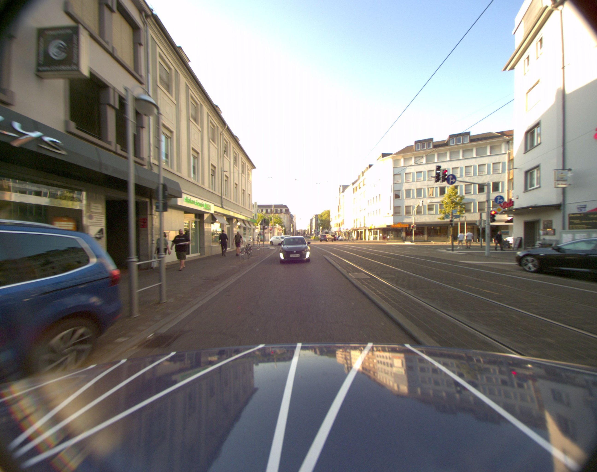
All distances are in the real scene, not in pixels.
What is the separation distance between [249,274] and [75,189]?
614cm

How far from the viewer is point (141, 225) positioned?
29.7 ft

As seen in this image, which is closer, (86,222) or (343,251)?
(86,222)

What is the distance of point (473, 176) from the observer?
1377 inches

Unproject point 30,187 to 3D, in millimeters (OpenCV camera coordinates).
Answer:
(-7259, -1358, 5647)

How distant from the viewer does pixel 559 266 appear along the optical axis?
7152 mm

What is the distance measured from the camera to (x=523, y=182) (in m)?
16.8

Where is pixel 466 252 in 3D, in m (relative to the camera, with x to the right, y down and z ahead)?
(14.38, 1.17, 18.01)

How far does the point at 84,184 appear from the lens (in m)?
6.35

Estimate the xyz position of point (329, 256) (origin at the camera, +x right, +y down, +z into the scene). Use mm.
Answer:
(2151, 1292, 14873)

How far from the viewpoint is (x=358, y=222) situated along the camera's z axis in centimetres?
6040

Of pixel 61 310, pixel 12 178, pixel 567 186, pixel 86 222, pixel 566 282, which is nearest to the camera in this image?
pixel 61 310

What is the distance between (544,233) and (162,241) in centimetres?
2313

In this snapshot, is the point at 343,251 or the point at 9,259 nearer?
the point at 9,259

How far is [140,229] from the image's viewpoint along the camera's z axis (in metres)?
9.06

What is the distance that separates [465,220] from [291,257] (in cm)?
3789

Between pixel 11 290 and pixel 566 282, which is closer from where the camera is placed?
pixel 11 290

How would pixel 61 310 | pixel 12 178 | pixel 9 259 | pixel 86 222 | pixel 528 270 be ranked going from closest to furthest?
1. pixel 9 259
2. pixel 61 310
3. pixel 12 178
4. pixel 86 222
5. pixel 528 270

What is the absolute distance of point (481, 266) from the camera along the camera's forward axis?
10.3m

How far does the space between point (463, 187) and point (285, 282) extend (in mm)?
41117

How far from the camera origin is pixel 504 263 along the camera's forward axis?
11.7 m

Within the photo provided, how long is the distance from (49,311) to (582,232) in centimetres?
2084

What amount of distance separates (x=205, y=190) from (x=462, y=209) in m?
35.6
